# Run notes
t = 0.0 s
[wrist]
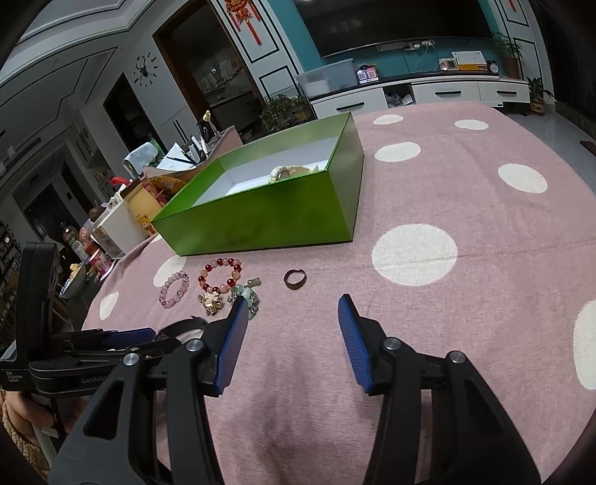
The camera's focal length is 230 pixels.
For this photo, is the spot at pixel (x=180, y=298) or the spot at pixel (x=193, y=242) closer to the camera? spot at pixel (x=180, y=298)
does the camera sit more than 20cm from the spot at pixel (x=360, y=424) No
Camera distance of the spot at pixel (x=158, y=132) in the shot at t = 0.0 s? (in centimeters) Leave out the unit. 256.6
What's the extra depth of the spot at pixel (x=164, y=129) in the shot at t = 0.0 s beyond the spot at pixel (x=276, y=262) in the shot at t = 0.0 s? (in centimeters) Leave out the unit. 228.9
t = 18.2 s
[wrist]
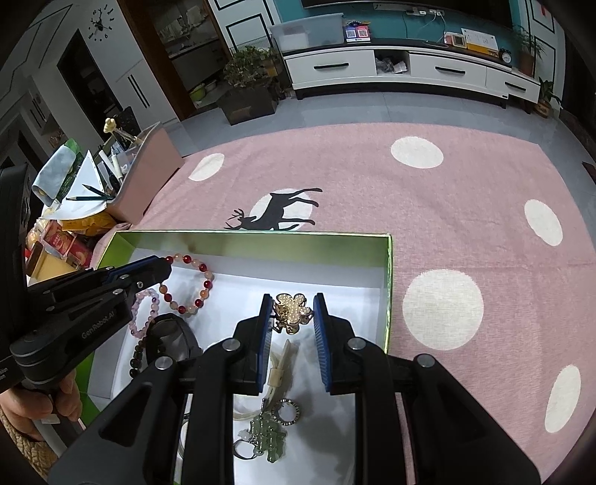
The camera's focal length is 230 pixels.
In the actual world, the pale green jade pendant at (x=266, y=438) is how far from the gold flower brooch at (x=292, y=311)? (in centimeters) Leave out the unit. 10.5
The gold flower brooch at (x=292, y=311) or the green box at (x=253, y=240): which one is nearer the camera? gold flower brooch
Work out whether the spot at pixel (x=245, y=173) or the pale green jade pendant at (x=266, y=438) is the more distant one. spot at pixel (x=245, y=173)
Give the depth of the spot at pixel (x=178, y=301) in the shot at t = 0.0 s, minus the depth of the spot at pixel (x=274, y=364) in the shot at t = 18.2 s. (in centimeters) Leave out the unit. 10.3
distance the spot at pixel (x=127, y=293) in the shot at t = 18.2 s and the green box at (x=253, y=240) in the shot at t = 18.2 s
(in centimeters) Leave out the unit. 9.2
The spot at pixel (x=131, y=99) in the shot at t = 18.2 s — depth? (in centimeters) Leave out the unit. 180.8
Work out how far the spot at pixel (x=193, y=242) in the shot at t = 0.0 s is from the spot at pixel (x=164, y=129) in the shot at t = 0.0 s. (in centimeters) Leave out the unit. 319.1
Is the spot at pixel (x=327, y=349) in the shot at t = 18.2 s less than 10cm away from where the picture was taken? Yes
